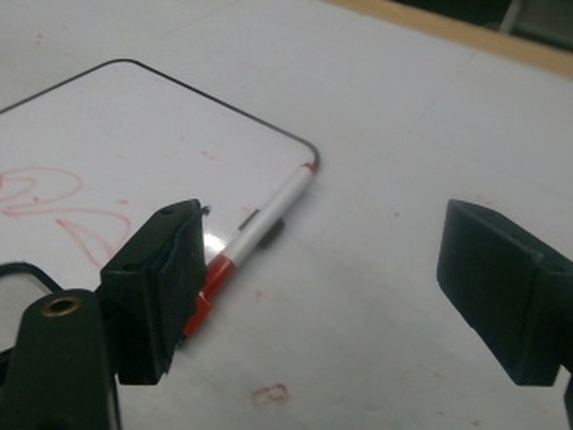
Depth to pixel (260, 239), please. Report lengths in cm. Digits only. 20.1
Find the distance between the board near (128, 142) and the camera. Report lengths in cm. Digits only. 25.0
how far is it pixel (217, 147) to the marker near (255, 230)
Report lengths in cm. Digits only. 7.5
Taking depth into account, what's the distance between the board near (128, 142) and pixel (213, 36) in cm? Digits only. 16.0
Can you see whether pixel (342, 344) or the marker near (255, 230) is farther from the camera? marker near (255, 230)
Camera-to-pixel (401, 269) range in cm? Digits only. 19.6
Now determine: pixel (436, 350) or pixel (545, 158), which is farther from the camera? pixel (545, 158)
